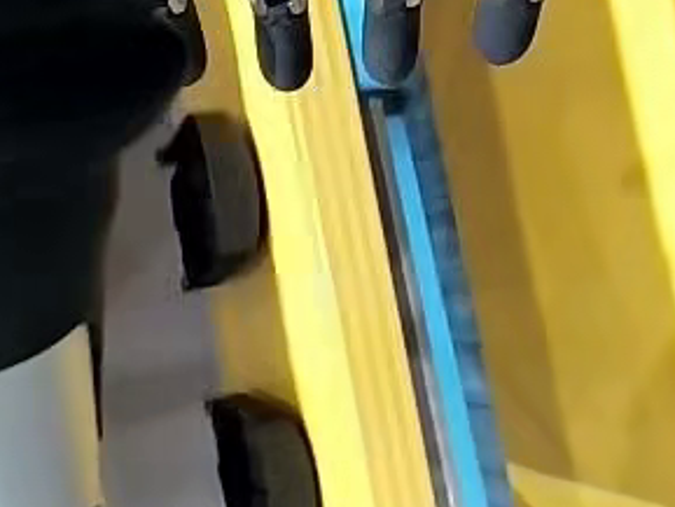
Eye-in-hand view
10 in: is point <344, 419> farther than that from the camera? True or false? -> True
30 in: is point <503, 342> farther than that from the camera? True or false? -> True
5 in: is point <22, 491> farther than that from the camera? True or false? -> False
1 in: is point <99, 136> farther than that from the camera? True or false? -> True
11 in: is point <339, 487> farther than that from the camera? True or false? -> True
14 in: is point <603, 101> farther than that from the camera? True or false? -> True
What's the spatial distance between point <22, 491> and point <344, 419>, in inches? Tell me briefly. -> Around 13.8 in, point to point.
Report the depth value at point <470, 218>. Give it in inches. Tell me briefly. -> Depth: 35.9 in.
